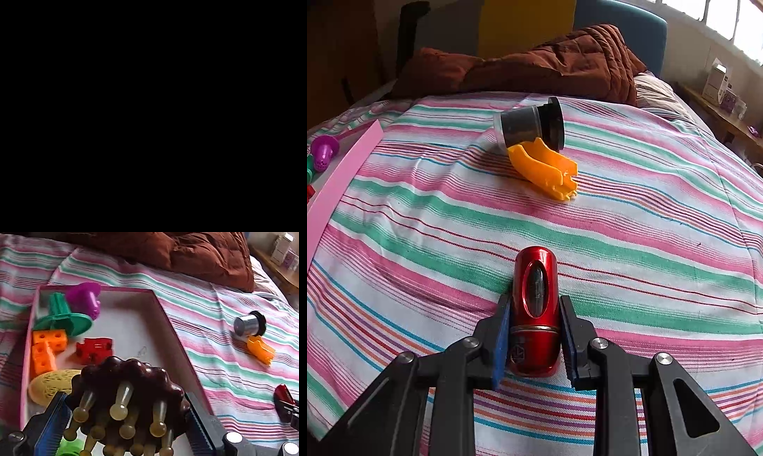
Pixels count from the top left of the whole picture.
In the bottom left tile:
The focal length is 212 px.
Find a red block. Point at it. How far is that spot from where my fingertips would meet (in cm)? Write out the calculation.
Where the fingertips would meet: pixel (123, 393), depth ≈ 13.1 cm
Red block: pixel (93, 350), depth ≈ 24.7 cm
Forward = object depth − fingertip depth = 24.7 − 13.1 = 11.6 cm
Right of the fingertips ≈ -3.5 cm
Down from the fingertips ≈ -2.1 cm
Straight-line distance = √(forward² + right² + down²) = √(11.6² + (-3.5)² + (-2.1)²) = 12.3 cm
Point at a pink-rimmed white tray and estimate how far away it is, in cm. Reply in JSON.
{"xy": [156, 318], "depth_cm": 32.5}
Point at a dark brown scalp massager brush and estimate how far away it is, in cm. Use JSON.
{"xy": [129, 390], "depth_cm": 8.8}
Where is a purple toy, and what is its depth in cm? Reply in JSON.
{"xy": [85, 299], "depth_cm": 28.6}
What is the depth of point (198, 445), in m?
0.079
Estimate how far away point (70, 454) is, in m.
0.141
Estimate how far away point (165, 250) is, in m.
0.460
